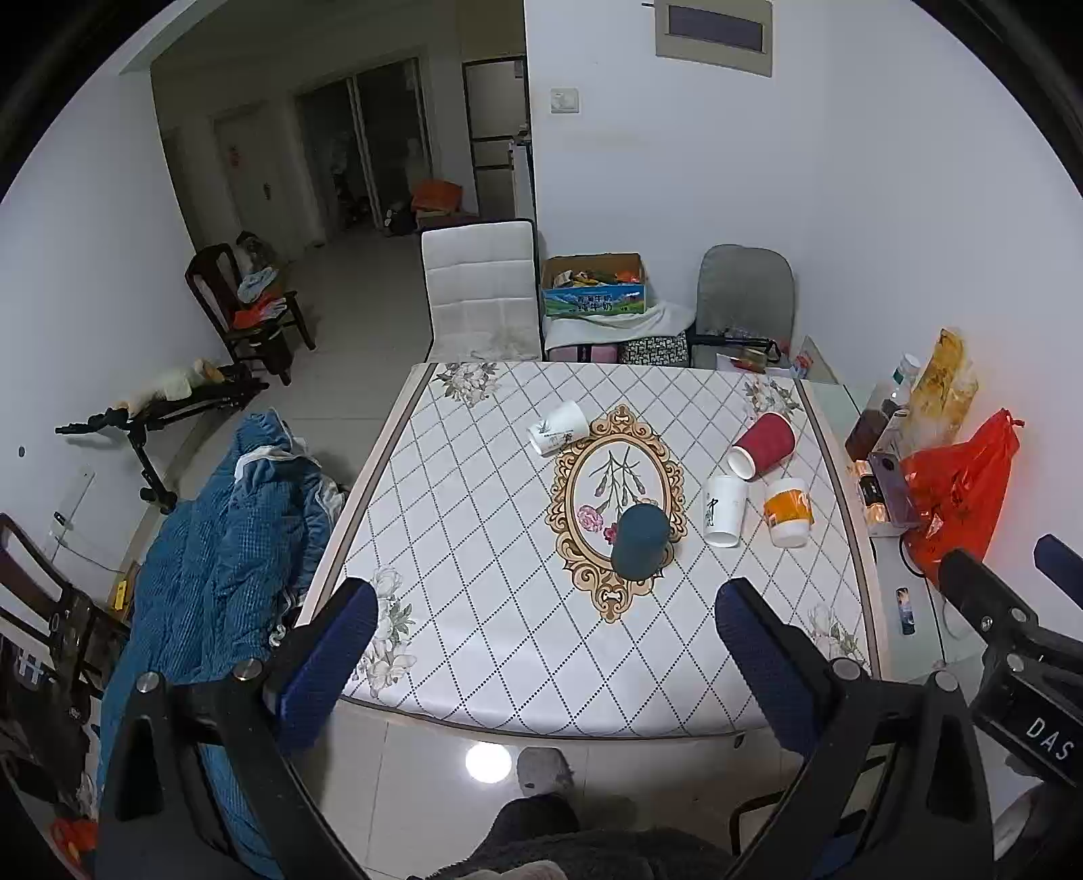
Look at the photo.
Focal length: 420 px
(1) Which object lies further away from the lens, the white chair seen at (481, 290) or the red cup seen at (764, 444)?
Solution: white chair
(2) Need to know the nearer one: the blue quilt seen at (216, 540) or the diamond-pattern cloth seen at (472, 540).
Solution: diamond-pattern cloth
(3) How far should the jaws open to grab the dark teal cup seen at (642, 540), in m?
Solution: 0.064
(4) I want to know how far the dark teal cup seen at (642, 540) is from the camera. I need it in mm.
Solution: 483
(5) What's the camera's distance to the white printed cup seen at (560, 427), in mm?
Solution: 671
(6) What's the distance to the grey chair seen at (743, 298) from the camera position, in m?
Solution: 1.326
